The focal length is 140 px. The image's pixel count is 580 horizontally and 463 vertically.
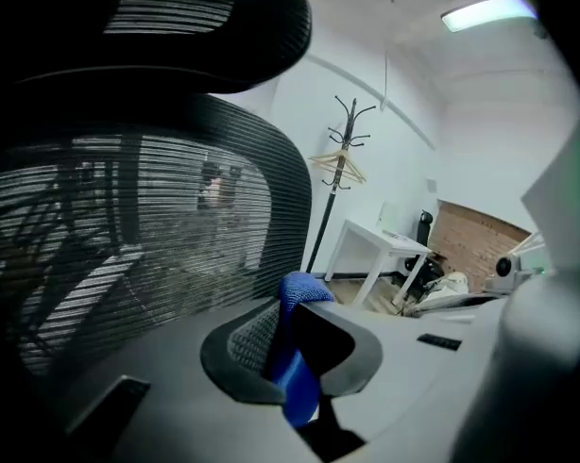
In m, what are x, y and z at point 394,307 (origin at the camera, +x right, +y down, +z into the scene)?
(1.267, 0.930, 1.403)

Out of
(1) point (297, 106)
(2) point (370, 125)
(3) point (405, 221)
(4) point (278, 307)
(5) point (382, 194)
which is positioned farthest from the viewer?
(3) point (405, 221)

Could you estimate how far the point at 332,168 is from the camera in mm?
1095

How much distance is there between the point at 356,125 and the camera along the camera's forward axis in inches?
43.21

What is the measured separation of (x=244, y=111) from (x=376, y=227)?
63.42 inches

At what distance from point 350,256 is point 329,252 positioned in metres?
0.309

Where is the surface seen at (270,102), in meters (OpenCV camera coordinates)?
(-0.146, -1.025, 0.888)

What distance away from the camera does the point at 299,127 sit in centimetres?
101.3

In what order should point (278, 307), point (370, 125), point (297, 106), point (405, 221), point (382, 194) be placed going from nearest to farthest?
point (278, 307) < point (297, 106) < point (370, 125) < point (382, 194) < point (405, 221)

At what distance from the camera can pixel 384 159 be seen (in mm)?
1290

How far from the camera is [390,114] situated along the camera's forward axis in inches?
43.95

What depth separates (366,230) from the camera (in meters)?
1.165

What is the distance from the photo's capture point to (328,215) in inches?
43.33

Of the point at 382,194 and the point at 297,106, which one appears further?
the point at 382,194

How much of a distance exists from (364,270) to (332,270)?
1.820ft

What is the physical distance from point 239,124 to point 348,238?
154.8 centimetres

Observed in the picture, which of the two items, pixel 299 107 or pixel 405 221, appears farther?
pixel 405 221

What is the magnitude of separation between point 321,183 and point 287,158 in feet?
3.792

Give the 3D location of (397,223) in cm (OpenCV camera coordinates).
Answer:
(142.9, -9.6, 165.8)

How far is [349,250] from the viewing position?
1557 millimetres

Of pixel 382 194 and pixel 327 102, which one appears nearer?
pixel 327 102

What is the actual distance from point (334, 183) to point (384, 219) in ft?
3.155

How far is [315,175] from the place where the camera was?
1.166m
